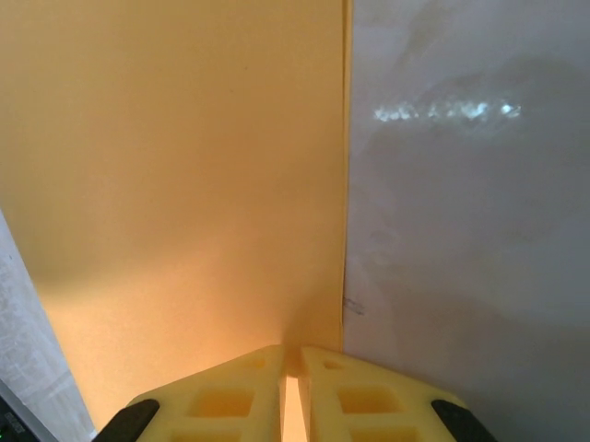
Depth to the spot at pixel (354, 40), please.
6.0 cm
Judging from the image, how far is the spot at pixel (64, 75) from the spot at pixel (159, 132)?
2.6 cm
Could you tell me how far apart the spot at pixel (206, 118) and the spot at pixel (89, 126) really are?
3.2 cm
